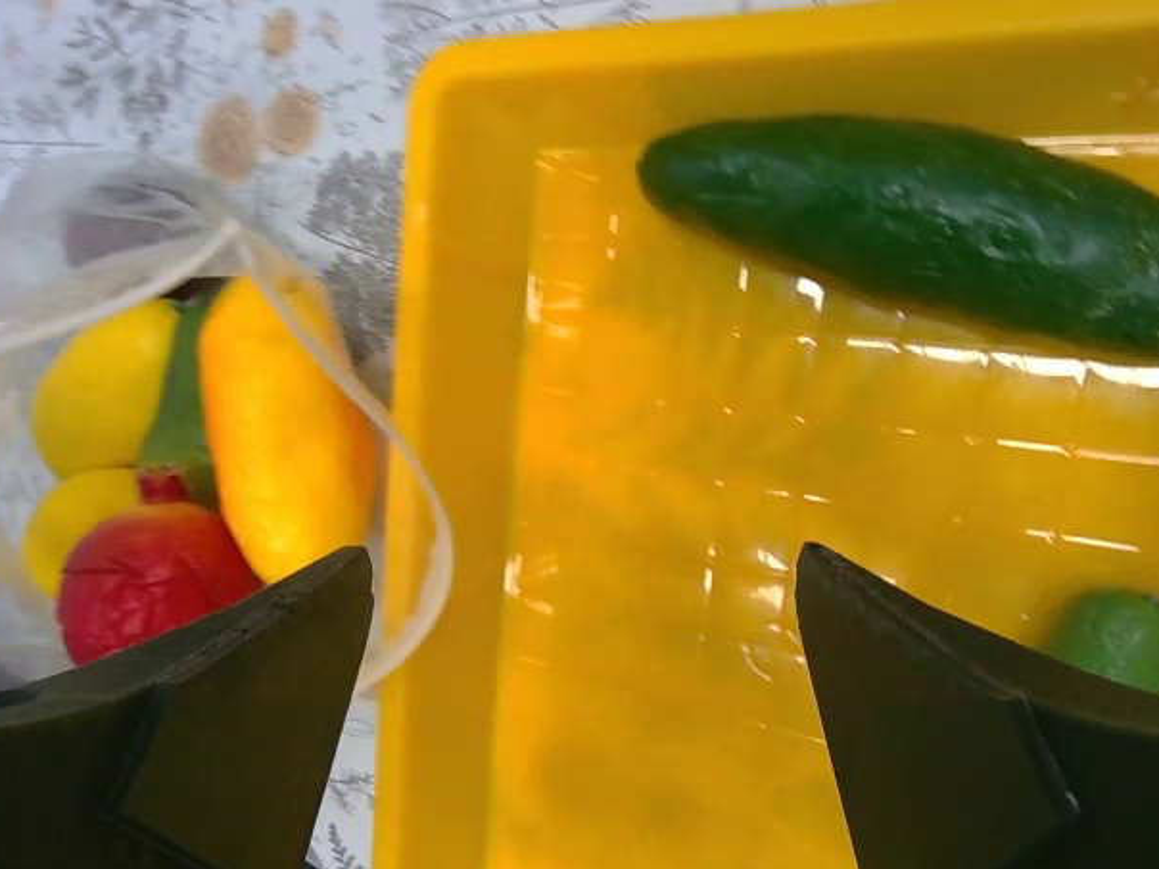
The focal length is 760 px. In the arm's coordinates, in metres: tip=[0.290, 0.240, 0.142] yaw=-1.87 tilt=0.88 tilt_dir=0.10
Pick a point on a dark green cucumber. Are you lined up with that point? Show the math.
Dark green cucumber: at (993, 229)
Spot straight below the gripper: (742, 497)
Gap right in the picture: about 0.073 m
Gap up in the picture: about 0.076 m
Picture right, in the arm's axes = (cos(yaw), sin(yaw)) = (cos(-1.87), sin(-1.87)) = (-0.295, -0.956)
Picture up, in the arm's axes = (-sin(yaw), cos(yaw)) = (0.956, -0.295)
Move = gap right * picture right + gap up * picture up = 0.073 * (-0.295, -0.956) + 0.076 * (0.956, -0.295) = (0.051, -0.092) m
Target = tip + move = (0.290, 0.240) + (0.051, -0.092) = (0.341, 0.148) m
Length of the move = sqrt(0.051^2 + (-0.092)^2) = 0.105 m
Lined up (within 0.02 m)? 0.105 >= 0.02, so no
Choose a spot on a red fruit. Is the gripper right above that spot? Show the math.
Red fruit: at (156, 566)
Spot straight below the gripper: (742, 497)
Gap right in the picture: about -0.174 m
Gap up in the picture: about -0.022 m
Picture right, in the arm's axes = (cos(yaw), sin(yaw)) = (cos(-1.87), sin(-1.87)) = (-0.295, -0.956)
Picture up, in the arm's axes = (-sin(yaw), cos(yaw)) = (0.956, -0.295)
Move = gap right * picture right + gap up * picture up = -0.174 * (-0.295, -0.956) + (-0.022) * (0.956, -0.295) = (0.030, 0.173) m
Target = tip + move = (0.290, 0.240) + (0.030, 0.173) = (0.320, 0.413) m
Length of the move = sqrt(0.030^2 + 0.173^2) = 0.176 m
Lined up (within 0.02 m)? 0.176 >= 0.02, so no
